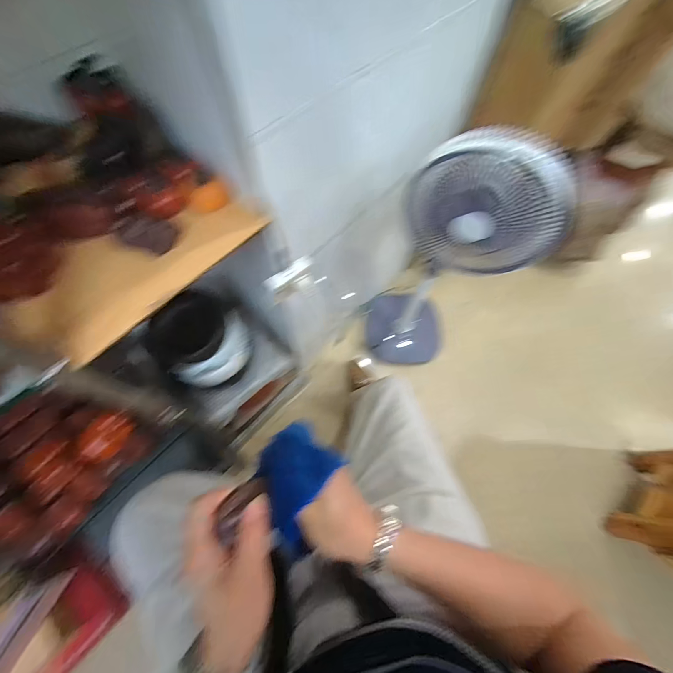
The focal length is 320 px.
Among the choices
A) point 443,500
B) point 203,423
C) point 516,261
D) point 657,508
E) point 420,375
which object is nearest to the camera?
point 443,500

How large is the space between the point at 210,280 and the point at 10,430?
0.532 meters

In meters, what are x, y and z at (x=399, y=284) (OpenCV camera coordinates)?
(0.235, -0.195, 1.192)

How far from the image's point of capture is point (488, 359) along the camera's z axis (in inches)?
60.63

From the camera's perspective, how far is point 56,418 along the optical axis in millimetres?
693

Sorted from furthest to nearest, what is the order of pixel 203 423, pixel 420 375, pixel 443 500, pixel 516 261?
1. pixel 420 375
2. pixel 203 423
3. pixel 516 261
4. pixel 443 500

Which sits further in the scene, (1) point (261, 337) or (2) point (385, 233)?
(2) point (385, 233)

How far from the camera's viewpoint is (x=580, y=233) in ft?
4.102

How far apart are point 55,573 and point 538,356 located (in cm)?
172.1

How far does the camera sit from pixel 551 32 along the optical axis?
0.627 m

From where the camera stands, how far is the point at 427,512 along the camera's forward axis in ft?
1.468

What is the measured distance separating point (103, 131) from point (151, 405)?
63.9cm

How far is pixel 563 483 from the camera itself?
4.663 feet

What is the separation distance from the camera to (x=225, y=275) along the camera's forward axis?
0.917 meters

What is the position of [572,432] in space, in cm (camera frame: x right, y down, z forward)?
(101.8, 41.5, 137.3)

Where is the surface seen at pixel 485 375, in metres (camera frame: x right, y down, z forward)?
(0.736, 0.195, 1.570)

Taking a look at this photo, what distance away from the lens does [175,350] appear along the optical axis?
2.807ft

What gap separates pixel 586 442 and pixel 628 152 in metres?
1.282

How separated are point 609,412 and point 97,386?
5.643ft

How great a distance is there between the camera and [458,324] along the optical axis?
1547 mm

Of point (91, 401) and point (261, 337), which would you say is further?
point (261, 337)

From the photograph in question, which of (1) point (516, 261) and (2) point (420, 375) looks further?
(2) point (420, 375)

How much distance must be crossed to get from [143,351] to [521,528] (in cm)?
182.5
